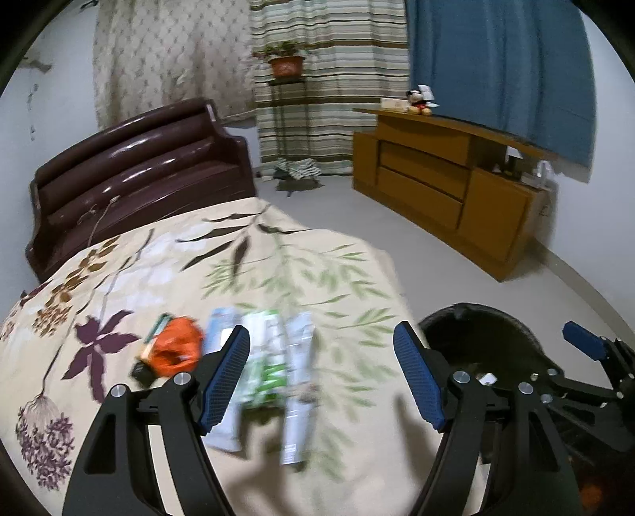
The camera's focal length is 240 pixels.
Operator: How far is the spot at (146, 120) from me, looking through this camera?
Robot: 136.1cm
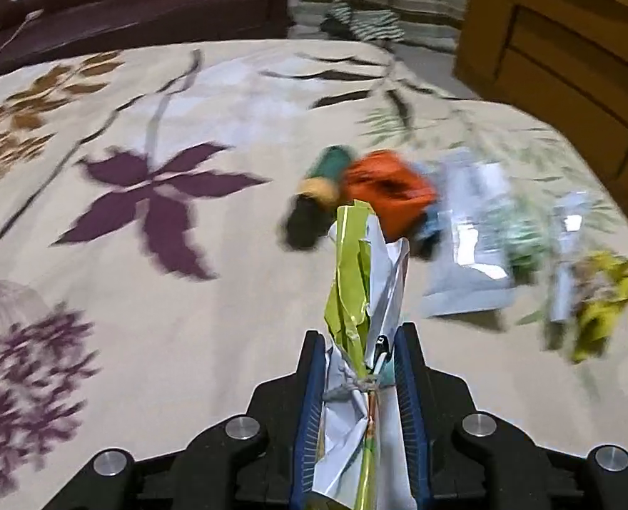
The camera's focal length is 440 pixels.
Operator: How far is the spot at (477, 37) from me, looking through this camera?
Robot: 162.5cm
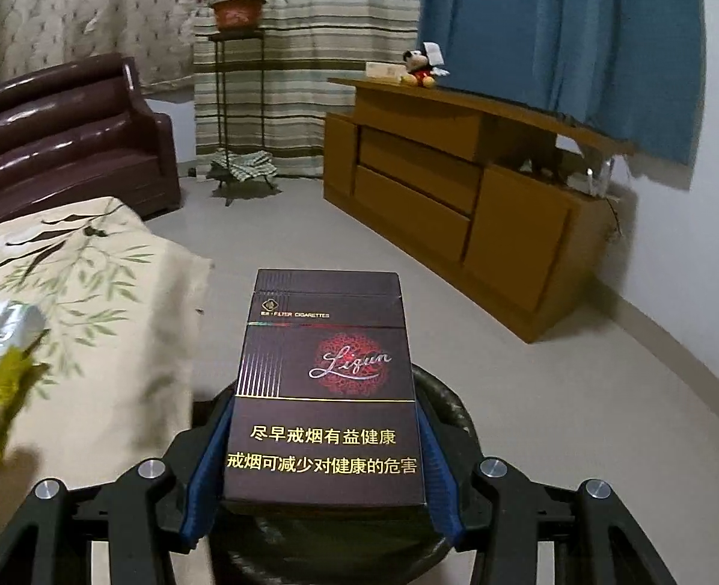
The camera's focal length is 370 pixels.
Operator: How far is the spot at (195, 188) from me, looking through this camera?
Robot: 212.0cm
